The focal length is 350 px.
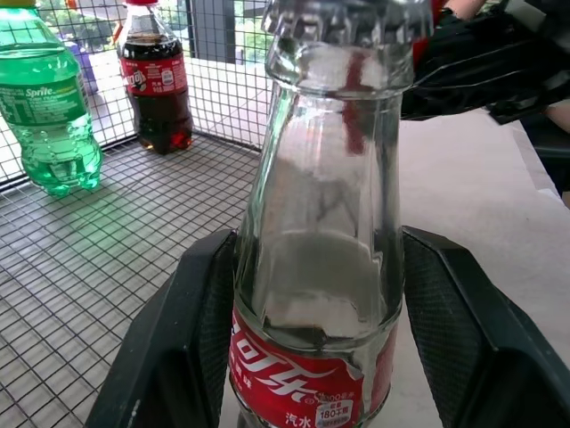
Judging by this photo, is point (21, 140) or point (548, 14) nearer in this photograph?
point (548, 14)

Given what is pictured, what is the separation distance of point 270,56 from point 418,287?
64mm

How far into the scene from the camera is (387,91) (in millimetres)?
74

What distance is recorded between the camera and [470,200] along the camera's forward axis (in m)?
0.310

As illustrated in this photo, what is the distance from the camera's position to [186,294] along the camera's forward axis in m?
0.070

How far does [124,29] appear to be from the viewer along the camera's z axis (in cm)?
30.5

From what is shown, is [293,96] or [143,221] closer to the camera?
[293,96]

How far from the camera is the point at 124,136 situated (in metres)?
0.389

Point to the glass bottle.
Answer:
[324,259]

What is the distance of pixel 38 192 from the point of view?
307 mm

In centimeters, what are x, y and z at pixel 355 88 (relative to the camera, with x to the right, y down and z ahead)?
(1.5, -2.6, 7.1)

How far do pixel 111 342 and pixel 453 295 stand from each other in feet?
0.614

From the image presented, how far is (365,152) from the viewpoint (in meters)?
0.077

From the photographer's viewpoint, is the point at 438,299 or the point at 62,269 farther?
the point at 62,269

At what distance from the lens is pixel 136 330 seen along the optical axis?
0.064 meters

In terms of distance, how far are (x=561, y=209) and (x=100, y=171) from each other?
0.406 m

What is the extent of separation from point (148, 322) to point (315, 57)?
0.197 feet

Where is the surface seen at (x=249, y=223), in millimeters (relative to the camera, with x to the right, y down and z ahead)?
(-8, 2, 87)
